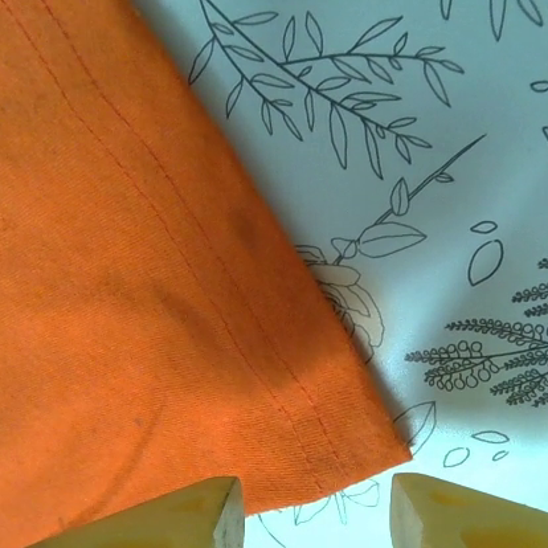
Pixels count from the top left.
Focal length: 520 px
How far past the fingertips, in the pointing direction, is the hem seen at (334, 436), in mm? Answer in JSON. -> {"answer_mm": 19}
